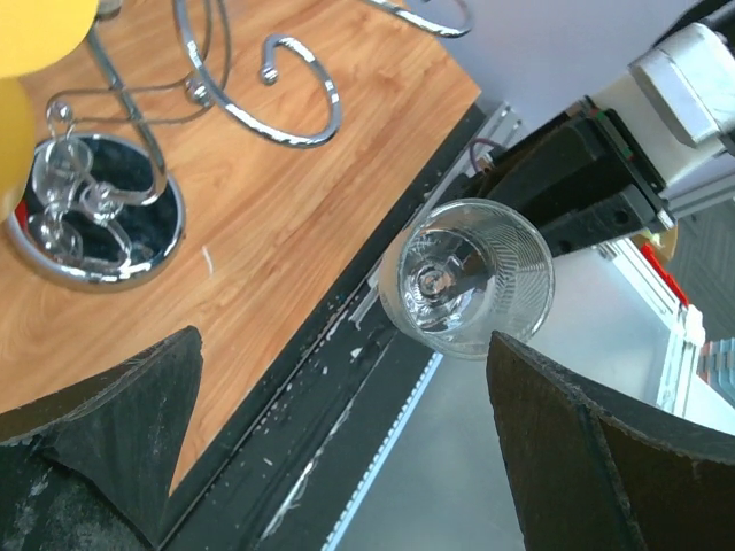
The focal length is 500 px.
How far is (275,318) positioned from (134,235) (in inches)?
5.98

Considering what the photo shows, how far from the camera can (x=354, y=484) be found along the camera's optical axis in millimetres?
483

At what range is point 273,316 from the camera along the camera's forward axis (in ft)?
1.619

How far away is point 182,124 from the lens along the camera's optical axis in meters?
0.502

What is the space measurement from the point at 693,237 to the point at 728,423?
64.76 inches

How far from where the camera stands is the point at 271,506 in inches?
17.10

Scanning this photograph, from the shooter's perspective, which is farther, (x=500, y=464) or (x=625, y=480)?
(x=500, y=464)

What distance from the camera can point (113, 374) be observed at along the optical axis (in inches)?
3.99

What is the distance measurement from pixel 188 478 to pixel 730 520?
42.3 cm

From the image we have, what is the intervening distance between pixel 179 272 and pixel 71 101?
18.8 centimetres

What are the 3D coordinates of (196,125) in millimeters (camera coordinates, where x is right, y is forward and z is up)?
(-179, 512, 157)

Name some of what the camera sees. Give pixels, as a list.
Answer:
- glass (465, 276)

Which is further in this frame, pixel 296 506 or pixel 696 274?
pixel 696 274

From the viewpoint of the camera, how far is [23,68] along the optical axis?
118 millimetres

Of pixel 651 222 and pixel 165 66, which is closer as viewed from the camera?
pixel 651 222

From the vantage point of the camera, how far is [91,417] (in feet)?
0.267

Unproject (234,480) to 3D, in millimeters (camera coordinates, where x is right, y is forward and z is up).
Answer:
(-116, 426, -179)

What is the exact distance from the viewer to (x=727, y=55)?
203 millimetres
